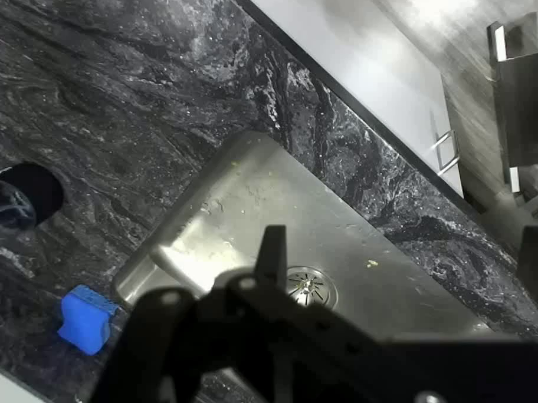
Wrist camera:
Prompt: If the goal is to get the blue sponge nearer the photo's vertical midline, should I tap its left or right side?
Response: left

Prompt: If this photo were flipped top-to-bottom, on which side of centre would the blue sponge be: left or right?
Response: left

